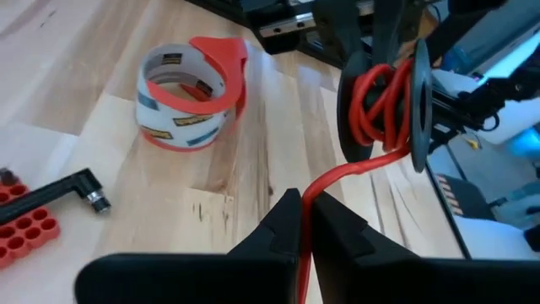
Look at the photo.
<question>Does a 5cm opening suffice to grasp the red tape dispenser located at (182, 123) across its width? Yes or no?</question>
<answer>no</answer>
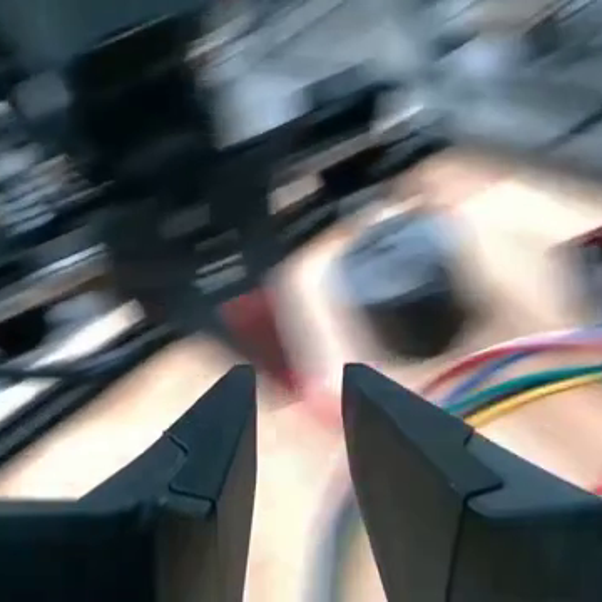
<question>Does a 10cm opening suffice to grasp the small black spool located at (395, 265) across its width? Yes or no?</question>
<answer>yes</answer>
